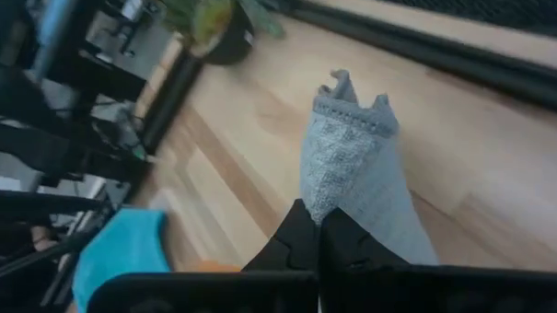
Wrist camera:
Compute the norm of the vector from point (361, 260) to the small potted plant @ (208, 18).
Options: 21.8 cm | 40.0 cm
40.0 cm
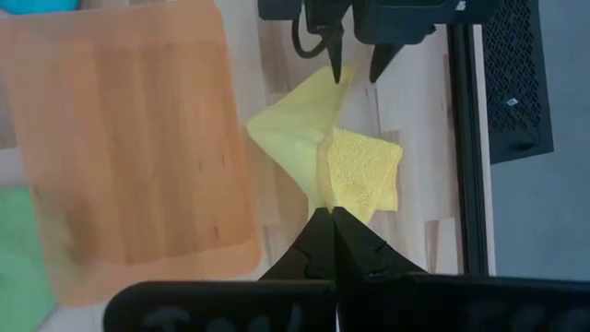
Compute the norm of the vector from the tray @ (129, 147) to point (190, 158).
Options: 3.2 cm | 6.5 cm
6.5 cm
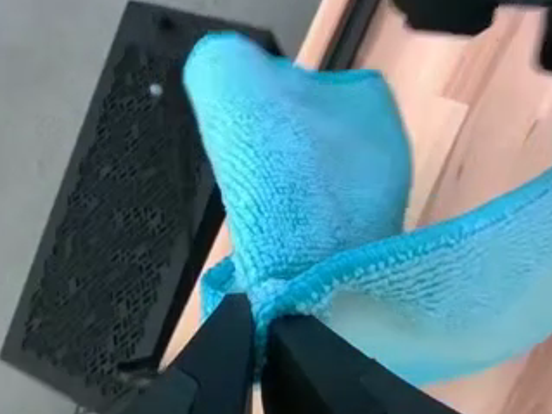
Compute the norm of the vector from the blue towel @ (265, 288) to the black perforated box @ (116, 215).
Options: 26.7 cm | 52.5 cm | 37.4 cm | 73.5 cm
73.5 cm
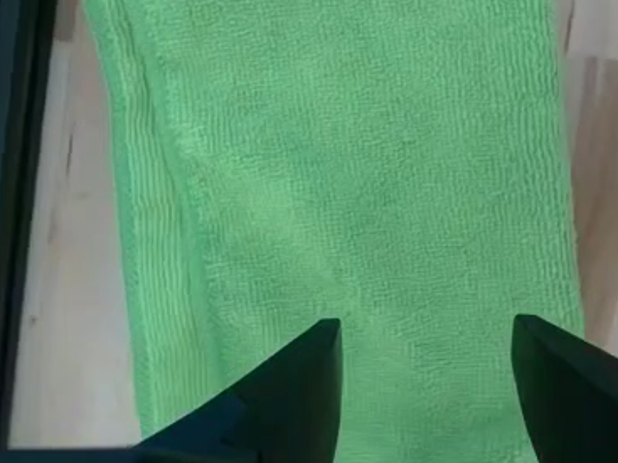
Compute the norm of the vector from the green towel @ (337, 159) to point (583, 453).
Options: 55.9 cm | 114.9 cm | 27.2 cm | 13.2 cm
13.2 cm
